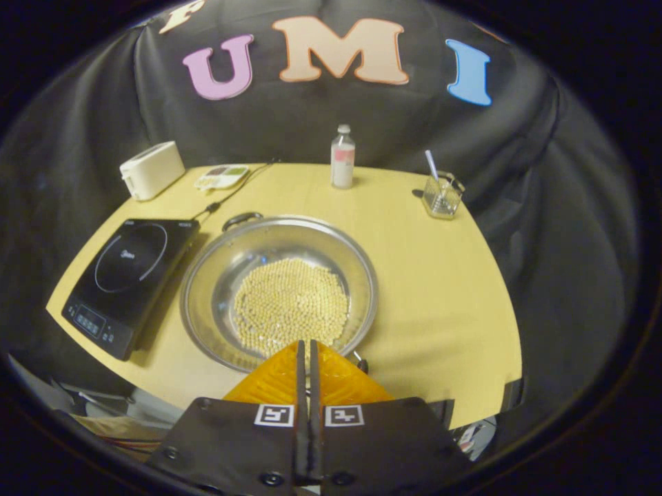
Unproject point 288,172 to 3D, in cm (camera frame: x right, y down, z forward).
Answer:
(-13.9, -29.2, 70.3)

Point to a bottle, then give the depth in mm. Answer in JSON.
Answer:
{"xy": [342, 156], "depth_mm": 552}

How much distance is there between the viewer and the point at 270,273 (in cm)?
37.0

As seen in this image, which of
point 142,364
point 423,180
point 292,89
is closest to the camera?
point 142,364

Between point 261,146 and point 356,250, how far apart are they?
61.3 centimetres

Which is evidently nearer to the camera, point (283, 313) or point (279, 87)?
point (283, 313)

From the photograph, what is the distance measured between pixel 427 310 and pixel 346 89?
68.7cm

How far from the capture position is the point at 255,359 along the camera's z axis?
0.240 meters

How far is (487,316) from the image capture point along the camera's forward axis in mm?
321

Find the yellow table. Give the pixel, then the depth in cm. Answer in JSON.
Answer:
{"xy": [438, 275], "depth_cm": 39.6}

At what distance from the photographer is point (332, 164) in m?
0.583

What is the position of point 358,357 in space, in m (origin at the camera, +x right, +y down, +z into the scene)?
(0.041, 0.171, 0.271)

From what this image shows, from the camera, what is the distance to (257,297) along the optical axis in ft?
1.088

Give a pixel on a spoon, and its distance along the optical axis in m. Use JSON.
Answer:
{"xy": [432, 165], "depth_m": 0.528}

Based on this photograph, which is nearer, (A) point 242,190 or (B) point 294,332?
(B) point 294,332

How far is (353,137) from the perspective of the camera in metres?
0.657

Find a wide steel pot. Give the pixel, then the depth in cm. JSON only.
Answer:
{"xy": [279, 288], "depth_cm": 34.9}

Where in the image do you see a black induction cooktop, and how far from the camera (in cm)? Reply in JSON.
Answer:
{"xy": [130, 275], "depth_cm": 28.1}

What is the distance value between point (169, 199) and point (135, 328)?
0.526m

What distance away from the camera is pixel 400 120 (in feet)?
1.906

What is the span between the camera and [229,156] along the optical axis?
70.8cm

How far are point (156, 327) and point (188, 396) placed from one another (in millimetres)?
148

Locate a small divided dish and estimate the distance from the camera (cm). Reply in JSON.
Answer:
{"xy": [221, 176], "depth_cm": 64.3}
